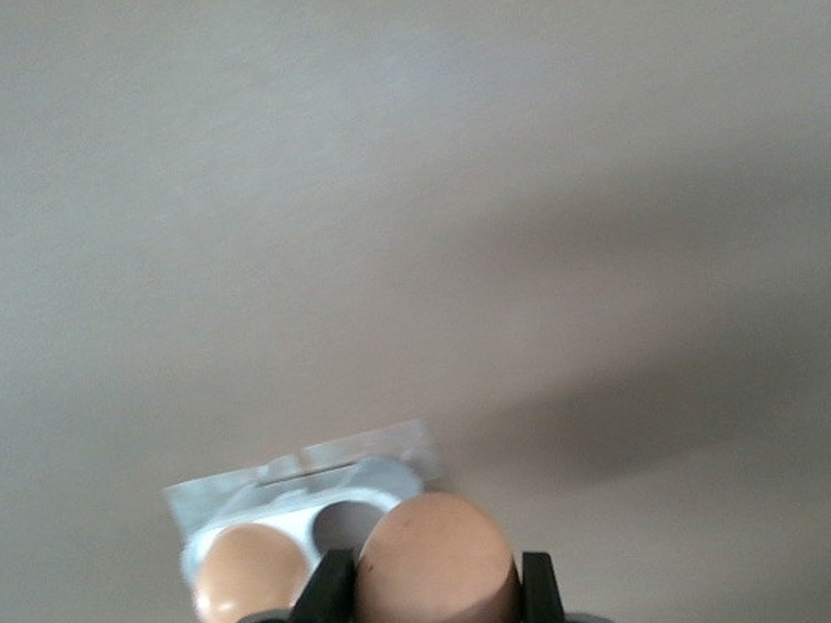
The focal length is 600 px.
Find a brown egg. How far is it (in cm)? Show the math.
Location: (252, 569)
Edge pixels: (194, 595), (300, 549)
Size in the image = sqrt((300 - 194)**2 + (595 - 549)**2) = 116 px
Actual size ~ 4.3 cm
Depth = focal length * actual size / size in the image = 600 * 4.3 / 116 = 22.2 cm
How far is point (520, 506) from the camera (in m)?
0.276
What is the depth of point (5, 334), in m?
0.260
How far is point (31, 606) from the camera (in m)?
0.306
